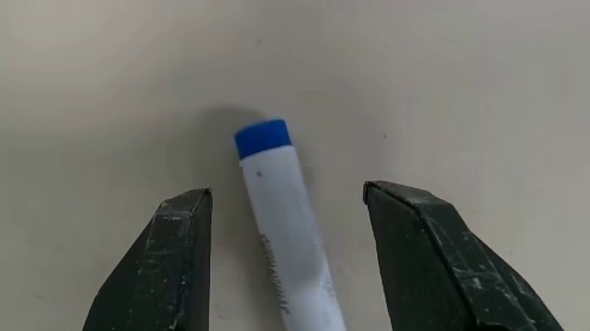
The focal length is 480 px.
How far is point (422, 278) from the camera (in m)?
0.076
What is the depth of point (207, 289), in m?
0.098
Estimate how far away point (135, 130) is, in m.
0.130
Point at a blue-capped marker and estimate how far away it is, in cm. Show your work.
Position in the image: (299, 269)
Opposite edges: (277, 287), (330, 272)
Apparent size = √((330 − 277)² + (287 − 272)²) = 55 px
Physical size ≈ 1.4 cm
Depth = focal length × physical size / apparent size = 480 × 1.4 / 55 = 12.2 cm
